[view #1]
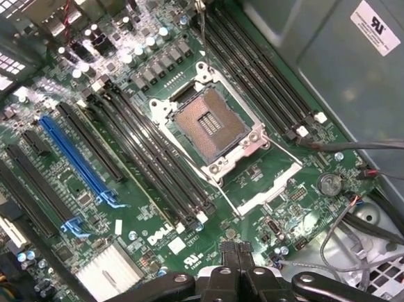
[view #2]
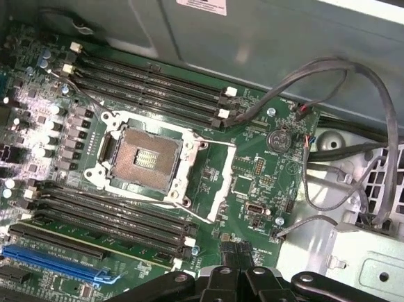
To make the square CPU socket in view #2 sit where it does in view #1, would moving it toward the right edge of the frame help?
yes
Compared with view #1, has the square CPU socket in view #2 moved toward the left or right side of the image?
left
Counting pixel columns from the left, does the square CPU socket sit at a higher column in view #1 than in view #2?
yes
